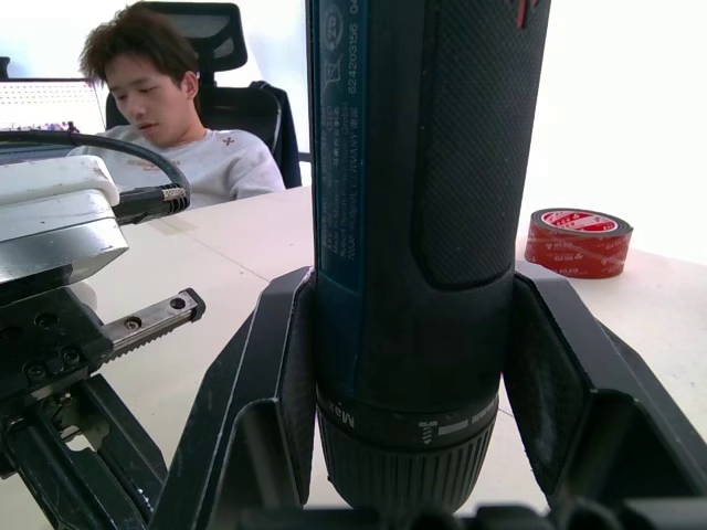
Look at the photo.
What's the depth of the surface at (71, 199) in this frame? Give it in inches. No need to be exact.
4 in.
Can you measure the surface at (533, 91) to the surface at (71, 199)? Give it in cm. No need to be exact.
9 cm.
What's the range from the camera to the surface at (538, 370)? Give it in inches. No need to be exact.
3 in.
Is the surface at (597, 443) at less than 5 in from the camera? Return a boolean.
True
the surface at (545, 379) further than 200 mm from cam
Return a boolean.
False
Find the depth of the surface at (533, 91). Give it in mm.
65 mm.
